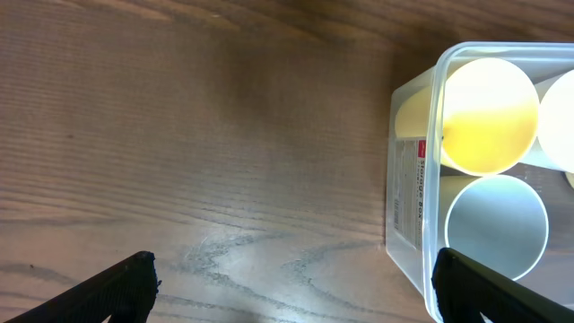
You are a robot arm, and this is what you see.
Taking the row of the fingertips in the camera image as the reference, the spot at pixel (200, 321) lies below it.
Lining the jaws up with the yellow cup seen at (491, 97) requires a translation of 151 mm right and 21 mm up.
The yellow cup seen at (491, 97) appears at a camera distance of 215 mm.
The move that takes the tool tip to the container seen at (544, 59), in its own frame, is 172 mm right, 49 mm up and 134 mm forward.
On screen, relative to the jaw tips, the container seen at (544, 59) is higher.
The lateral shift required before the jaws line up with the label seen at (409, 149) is 93 mm right.
